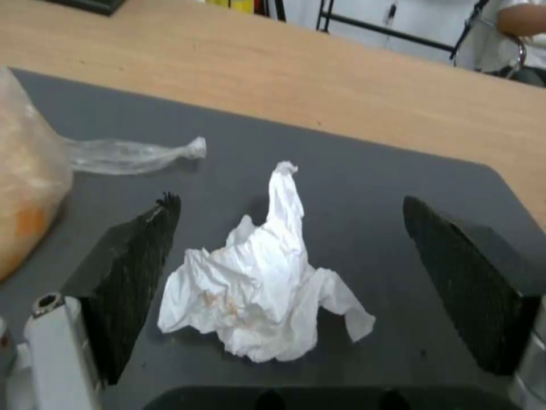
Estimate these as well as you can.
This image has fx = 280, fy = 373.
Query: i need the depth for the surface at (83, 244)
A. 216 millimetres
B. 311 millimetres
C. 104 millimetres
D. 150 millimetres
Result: D. 150 millimetres
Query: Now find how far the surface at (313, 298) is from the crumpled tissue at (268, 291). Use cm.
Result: 2.1 centimetres
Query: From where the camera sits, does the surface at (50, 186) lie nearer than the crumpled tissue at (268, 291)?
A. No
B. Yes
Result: A. No
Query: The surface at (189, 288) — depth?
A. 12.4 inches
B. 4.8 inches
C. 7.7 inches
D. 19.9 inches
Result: B. 4.8 inches
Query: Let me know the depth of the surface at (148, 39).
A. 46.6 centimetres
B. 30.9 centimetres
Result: B. 30.9 centimetres
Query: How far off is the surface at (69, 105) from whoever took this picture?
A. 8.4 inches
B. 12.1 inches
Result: A. 8.4 inches
